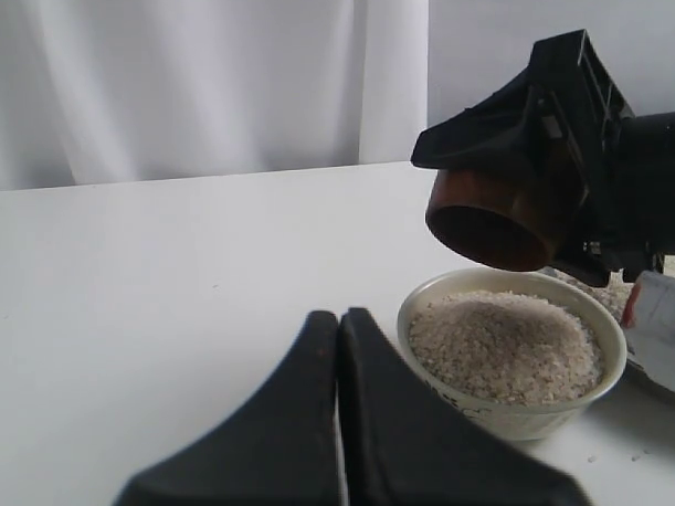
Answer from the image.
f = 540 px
The distance from the cup at [493, 211] to the white bowl at [520, 417] is 11 cm.
Measured from the camera, the closer of the cup at [493, 211] and the white bowl at [520, 417] is the cup.
From where the picture was taken, the spot at [39, 10] is about 57 cm away.
